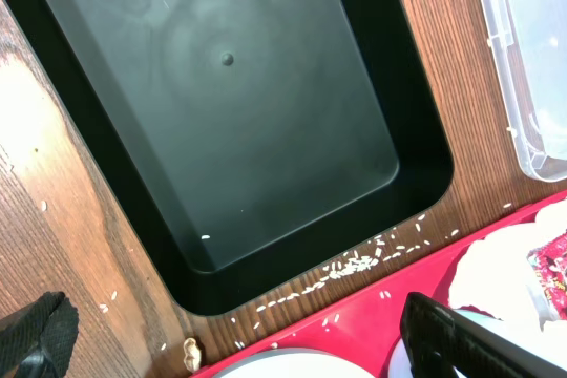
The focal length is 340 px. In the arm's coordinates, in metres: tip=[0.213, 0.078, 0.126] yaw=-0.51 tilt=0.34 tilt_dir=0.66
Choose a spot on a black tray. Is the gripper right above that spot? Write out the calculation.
Black tray: at (251, 108)
Where the gripper would land: (208, 211)
Gap right in the picture ≈ 0.029 m
Gap up in the picture ≈ 0.068 m
Picture right, in the arm's axes = (cos(yaw), sin(yaw)) = (cos(-0.51), sin(-0.51)) = (0.873, -0.488)
Picture up, in the arm's axes = (-sin(yaw), cos(yaw)) = (0.488, 0.873)
Move = gap right × picture right + gap up × picture up = 0.029 × (0.873, -0.488) + 0.068 × (0.488, 0.873) = (0.059, 0.045) m
Goal = tip + move = (0.213, 0.078) + (0.059, 0.045) = (0.272, 0.123) m
Length of the move = √(0.059² + 0.045²) = 0.074 m
Lined up (within 0.02 m)? 0.074 ≥ 0.02, so no
